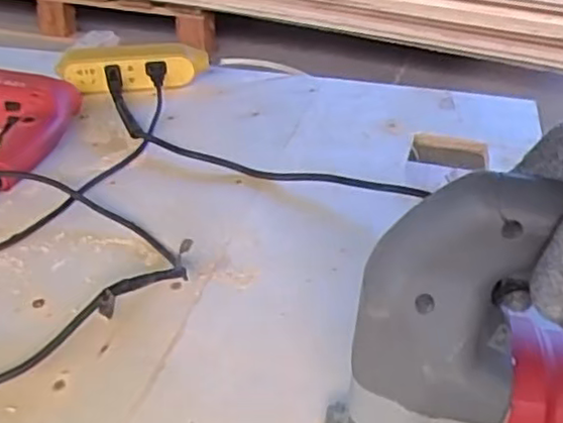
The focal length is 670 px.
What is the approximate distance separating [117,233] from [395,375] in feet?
1.202

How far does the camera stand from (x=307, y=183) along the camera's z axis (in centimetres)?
69.7

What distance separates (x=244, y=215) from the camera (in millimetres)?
648

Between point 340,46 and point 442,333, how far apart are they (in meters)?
1.598

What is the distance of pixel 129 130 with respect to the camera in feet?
2.608

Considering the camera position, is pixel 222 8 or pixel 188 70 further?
pixel 222 8

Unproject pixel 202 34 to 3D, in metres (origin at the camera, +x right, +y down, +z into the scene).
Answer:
(-0.221, -0.492, 1.852)

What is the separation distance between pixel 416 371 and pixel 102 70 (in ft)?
2.290

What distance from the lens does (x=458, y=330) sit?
29.8 centimetres

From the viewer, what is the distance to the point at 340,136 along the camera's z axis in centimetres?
79.5

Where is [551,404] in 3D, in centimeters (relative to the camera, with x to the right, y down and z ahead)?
(12.9, 9.2, 31.7)

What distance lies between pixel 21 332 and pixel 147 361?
108 millimetres

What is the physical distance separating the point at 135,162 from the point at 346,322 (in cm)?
33.5

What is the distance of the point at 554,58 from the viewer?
4.806 feet

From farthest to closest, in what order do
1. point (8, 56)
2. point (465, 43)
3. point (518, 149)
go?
point (465, 43), point (8, 56), point (518, 149)

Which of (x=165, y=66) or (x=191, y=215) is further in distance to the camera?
(x=165, y=66)

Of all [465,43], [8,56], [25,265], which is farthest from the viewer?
[465,43]

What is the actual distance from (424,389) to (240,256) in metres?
0.301

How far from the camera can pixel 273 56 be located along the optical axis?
6.288 ft

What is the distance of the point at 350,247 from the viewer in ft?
1.967

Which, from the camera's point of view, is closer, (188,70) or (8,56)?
(188,70)

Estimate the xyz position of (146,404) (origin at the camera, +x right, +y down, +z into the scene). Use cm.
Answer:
(-9.1, 13.0, 45.0)

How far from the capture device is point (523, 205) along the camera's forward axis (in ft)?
0.909
